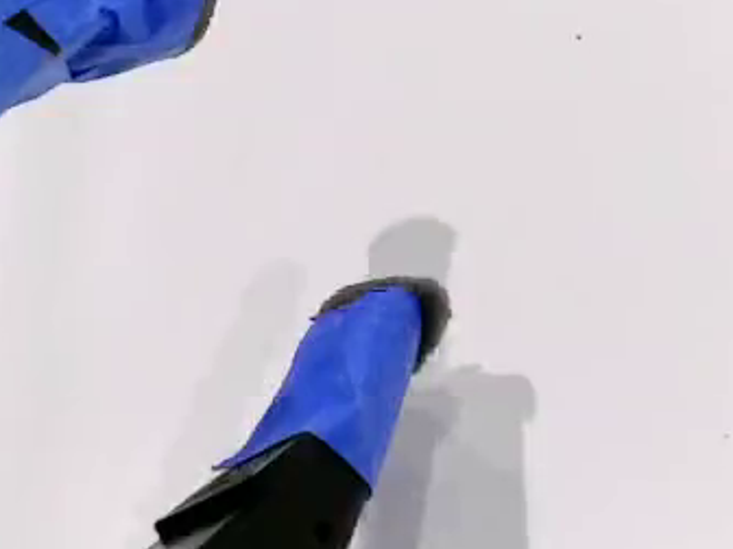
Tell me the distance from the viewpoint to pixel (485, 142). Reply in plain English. In camera coordinates, pixel (485, 142) has a depth of 6.5 inches.
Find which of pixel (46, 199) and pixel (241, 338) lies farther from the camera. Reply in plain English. As for pixel (46, 199) and pixel (241, 338), the farther away is pixel (46, 199).
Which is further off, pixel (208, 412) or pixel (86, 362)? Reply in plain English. From the camera's viewpoint, the farther of pixel (208, 412) and pixel (86, 362) is pixel (86, 362).
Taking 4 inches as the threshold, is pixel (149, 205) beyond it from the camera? Yes
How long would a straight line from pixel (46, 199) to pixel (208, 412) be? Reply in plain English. Measured in 3D, the distance from pixel (46, 199) to pixel (208, 412) is 3.8 inches.
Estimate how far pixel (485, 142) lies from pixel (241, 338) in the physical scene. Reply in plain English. The vector from pixel (241, 338) to pixel (485, 142) has a length of 2.5 inches.
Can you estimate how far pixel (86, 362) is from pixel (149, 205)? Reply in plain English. A string stretched from pixel (149, 205) to pixel (86, 362) would measure 1.5 inches.
